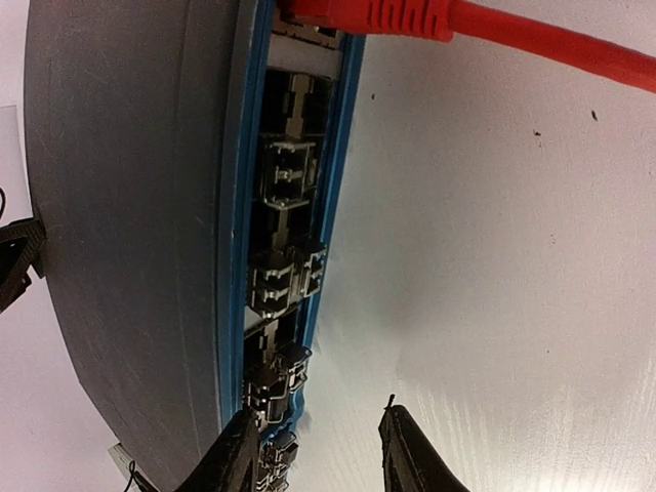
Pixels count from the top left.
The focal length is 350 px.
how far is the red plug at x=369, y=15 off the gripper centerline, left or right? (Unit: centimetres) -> Right by 0.9 centimetres.
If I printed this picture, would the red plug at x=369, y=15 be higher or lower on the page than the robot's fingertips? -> Higher.
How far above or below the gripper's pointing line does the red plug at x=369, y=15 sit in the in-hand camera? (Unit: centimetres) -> Up by 10.1 centimetres.
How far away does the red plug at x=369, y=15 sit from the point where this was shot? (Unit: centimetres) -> 5.2 centimetres.
